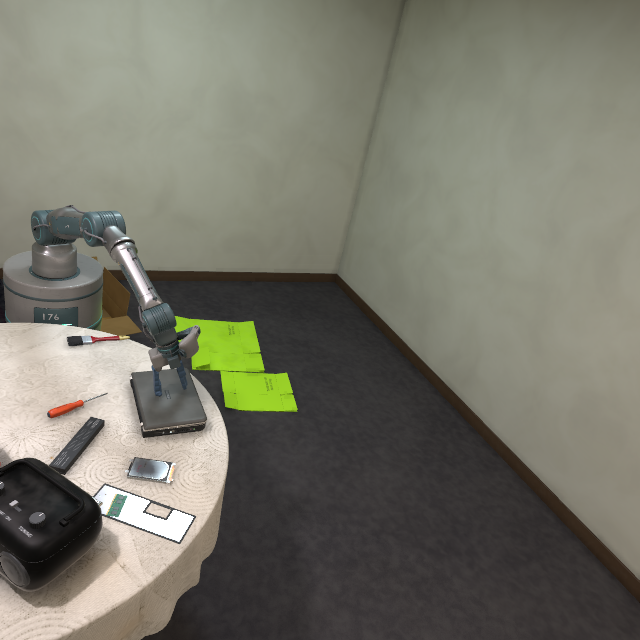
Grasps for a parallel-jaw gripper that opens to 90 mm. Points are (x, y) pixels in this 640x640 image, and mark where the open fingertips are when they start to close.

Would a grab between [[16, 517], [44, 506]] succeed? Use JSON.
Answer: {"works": false, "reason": "misses"}

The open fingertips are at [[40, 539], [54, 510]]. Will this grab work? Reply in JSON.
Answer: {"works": false, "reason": "slips"}

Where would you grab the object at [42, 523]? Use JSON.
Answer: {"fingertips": [[22, 525], [51, 520]]}

